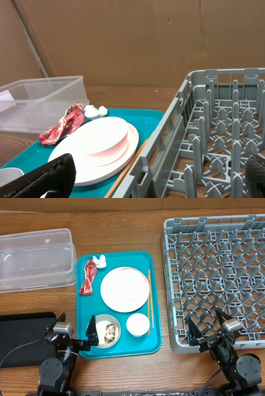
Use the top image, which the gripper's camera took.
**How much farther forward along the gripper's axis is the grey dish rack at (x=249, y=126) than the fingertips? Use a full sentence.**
Looking down the gripper's axis, the fingertips are behind the grey dish rack at (x=249, y=126) by 0.221 metres.

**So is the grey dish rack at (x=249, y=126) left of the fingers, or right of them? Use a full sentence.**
From the hand's current position, the grey dish rack at (x=249, y=126) is to the right.

